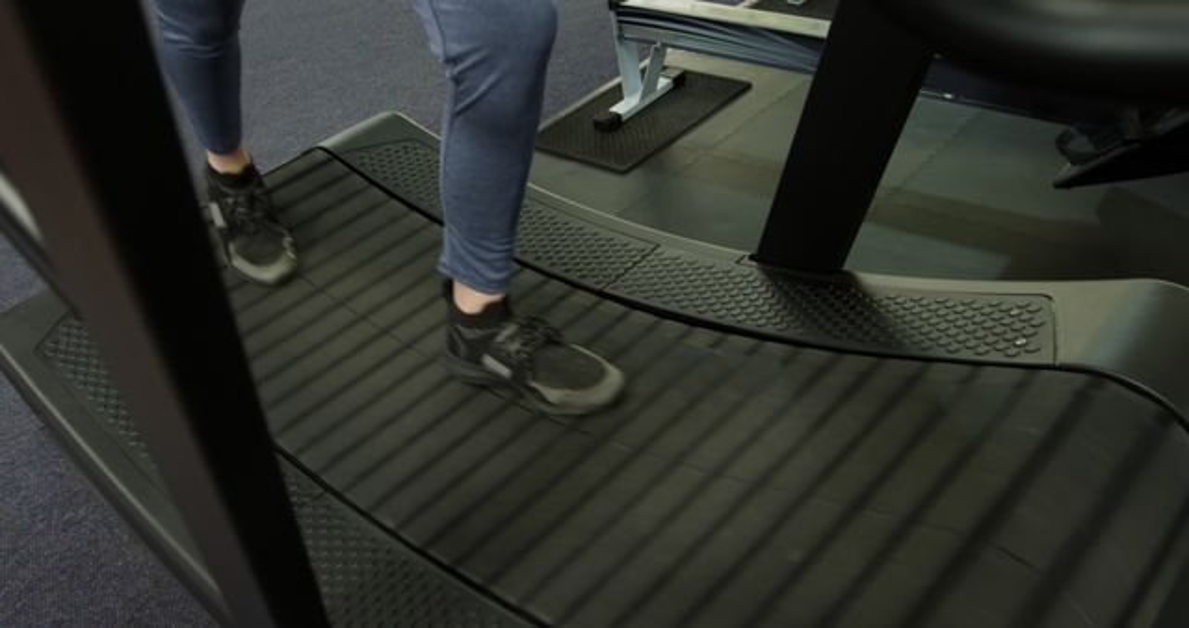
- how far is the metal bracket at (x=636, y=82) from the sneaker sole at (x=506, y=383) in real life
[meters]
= 1.27
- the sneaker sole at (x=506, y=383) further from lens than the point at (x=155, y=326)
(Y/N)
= Y
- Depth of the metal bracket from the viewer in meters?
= 2.91
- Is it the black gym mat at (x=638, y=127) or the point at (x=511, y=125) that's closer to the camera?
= point at (x=511, y=125)
